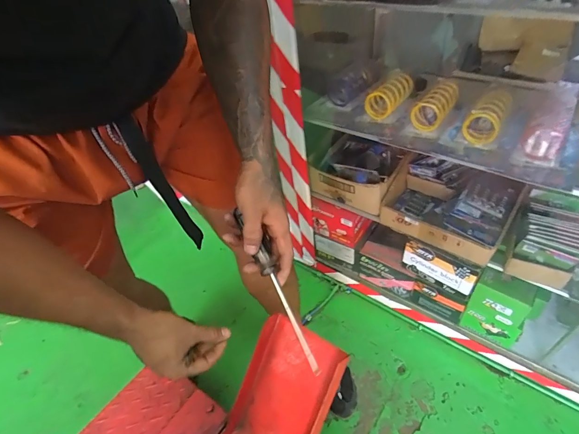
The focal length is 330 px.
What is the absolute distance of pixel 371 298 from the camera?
3.177 feet

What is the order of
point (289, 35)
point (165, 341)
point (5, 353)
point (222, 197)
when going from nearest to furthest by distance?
point (165, 341), point (222, 197), point (289, 35), point (5, 353)

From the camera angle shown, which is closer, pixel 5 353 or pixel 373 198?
pixel 373 198

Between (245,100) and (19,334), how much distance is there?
1.147m

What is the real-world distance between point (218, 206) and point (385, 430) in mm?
644

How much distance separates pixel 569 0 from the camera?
40.1cm

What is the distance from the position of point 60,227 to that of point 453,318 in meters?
0.835

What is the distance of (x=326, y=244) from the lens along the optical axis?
0.970 m

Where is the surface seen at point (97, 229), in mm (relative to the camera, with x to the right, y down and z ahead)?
(-286, 19, 508)

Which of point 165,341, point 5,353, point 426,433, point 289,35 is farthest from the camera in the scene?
point 5,353

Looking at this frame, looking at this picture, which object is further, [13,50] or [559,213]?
[559,213]

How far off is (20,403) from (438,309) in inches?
44.82

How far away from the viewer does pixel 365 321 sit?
957 millimetres

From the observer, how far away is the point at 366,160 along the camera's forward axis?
0.869 metres

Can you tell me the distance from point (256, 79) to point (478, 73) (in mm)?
1427

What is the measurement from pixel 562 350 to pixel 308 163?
75.1cm

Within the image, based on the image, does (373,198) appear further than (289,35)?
Yes

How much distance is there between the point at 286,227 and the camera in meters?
0.432

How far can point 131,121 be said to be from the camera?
1.507ft

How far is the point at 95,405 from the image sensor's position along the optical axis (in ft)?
2.900

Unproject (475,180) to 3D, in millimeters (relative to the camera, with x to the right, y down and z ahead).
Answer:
(404, -79, 682)

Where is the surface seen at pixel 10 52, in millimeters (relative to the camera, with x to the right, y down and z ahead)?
(-280, -165, 346)

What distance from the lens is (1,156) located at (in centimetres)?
41.0
